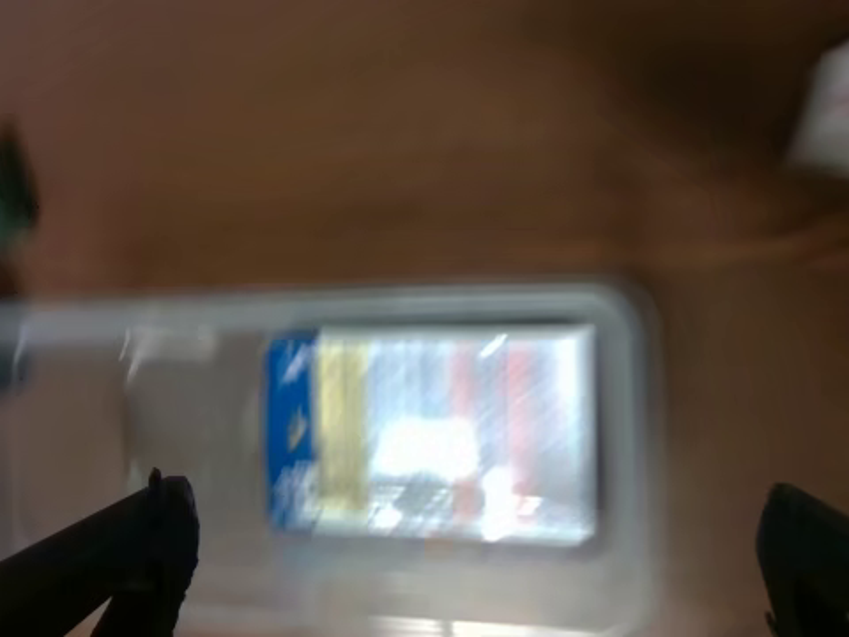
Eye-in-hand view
[request] Which direction of camera yaw, right or left, would take the container at (639, 416) farther from the middle of the image?
[reply] Left.
[request] If the photo were flipped horizontally, which side would the container at (639, 416) be on, right or left?
[reply] Left.
